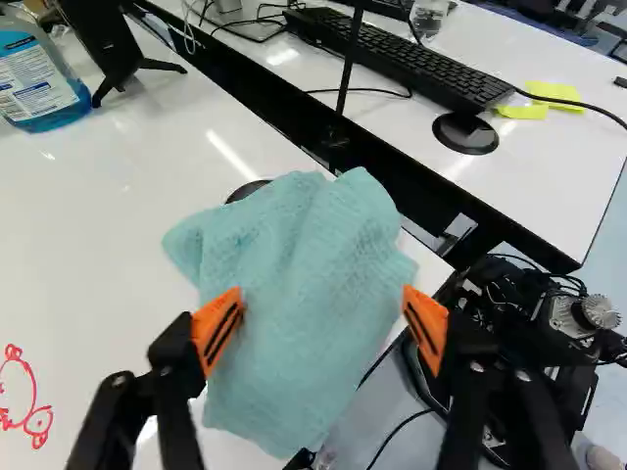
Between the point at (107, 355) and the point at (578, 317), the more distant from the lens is the point at (578, 317).
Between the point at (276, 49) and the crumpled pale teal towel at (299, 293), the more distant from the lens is the point at (276, 49).
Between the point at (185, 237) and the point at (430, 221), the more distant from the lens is the point at (430, 221).
